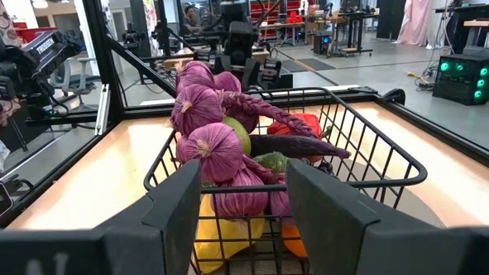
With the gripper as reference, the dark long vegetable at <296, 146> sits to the right.
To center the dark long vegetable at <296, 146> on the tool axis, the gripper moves 2.6 in to the right and 2.5 in down.
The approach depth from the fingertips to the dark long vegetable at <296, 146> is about 6.2 in.
